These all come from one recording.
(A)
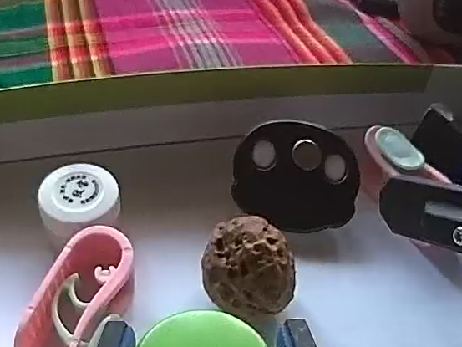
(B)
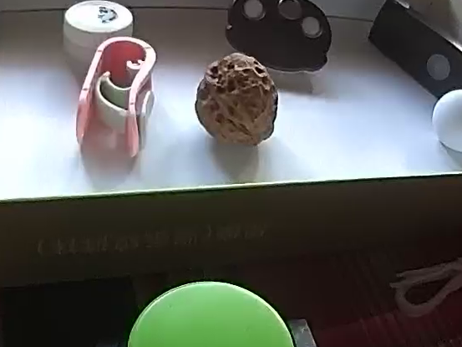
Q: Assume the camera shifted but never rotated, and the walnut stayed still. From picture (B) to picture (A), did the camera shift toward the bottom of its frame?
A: no
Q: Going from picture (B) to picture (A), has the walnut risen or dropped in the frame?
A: dropped
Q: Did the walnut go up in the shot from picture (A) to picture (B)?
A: yes
